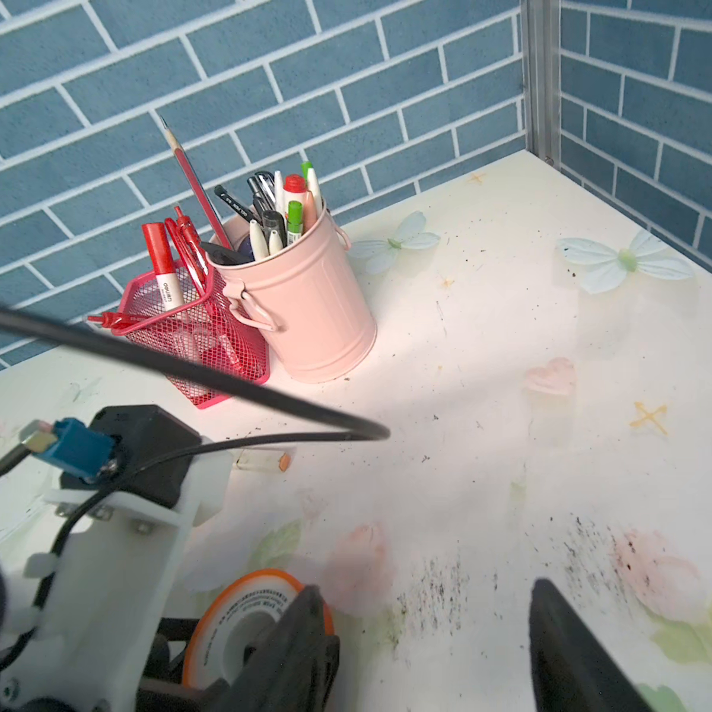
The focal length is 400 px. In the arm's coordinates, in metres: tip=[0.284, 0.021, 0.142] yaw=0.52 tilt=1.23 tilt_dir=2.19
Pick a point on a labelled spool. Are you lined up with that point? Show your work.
Labelled spool: pixel (238, 621)
Going straight down, the gripper lands at: (495, 686)
Gap right in the picture ≈ -0.119 m
Gap up in the picture ≈ 0.022 m
Picture right, in the arm's axes = (cos(yaw), sin(yaw)) = (cos(0.52), sin(0.52)) = (0.868, 0.497)
Picture up, in the arm's axes = (-sin(yaw), cos(yaw)) = (-0.497, 0.868)
Move = gap right × picture right + gap up × picture up = -0.119 × (0.868, 0.497) + 0.022 × (-0.497, 0.868) = (-0.114, -0.040) m
New position = tip + move = (0.284, 0.021) + (-0.114, -0.040) = (0.170, -0.019) m
Distance to move = √((-0.114)² + (-0.040)²) = 0.121 m
Lined up (within 0.02 m)? 0.121 ≥ 0.02, so no
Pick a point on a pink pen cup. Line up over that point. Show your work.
Pink pen cup: pixel (293, 295)
Going straight down, the gripper lands at: (495, 686)
Gap right in the picture ≈ -0.108 m
Gap up in the picture ≈ 0.206 m
Picture right, in the arm's axes = (cos(yaw), sin(yaw)) = (cos(0.52), sin(0.52)) = (0.868, 0.497)
Picture up, in the arm's axes = (-sin(yaw), cos(yaw)) = (-0.497, 0.868)
Move = gap right × picture right + gap up × picture up = -0.108 × (0.868, 0.497) + 0.206 × (-0.497, 0.868) = (-0.196, 0.125) m
New position = tip + move = (0.284, 0.021) + (-0.196, 0.125) = (0.088, 0.146) m
Distance to move = √((-0.196)² + 0.125²) = 0.232 m
Already lined up (within 0.02 m)? 0.232 ≥ 0.02, so no
